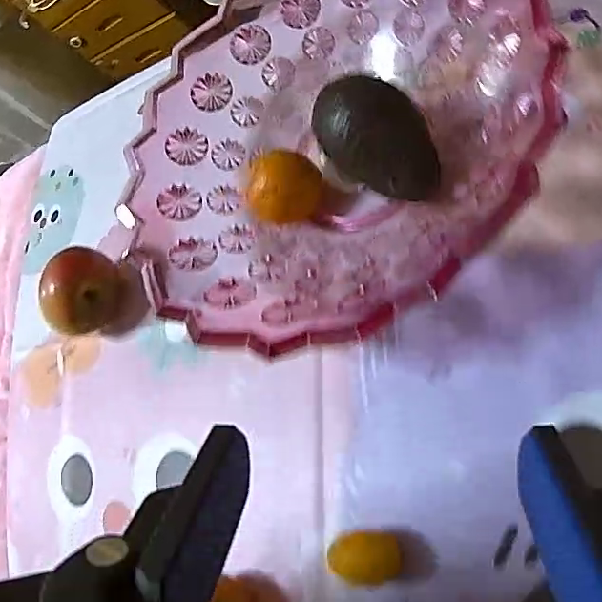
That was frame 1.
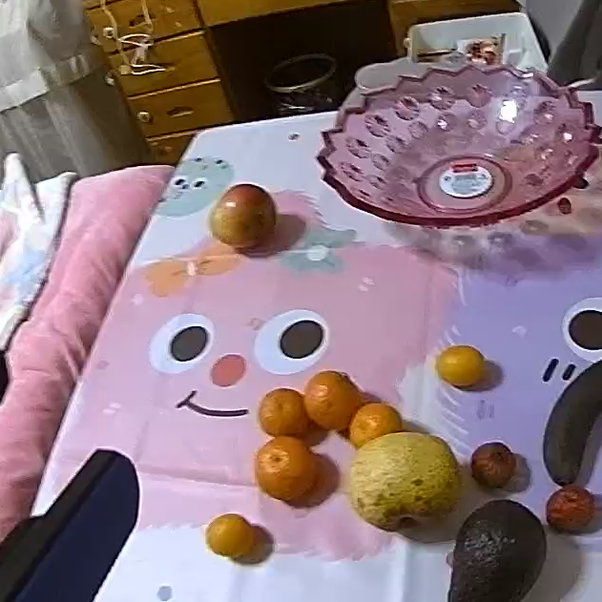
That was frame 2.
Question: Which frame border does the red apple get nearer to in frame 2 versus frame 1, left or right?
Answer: right

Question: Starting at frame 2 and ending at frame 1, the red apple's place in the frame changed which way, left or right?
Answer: left

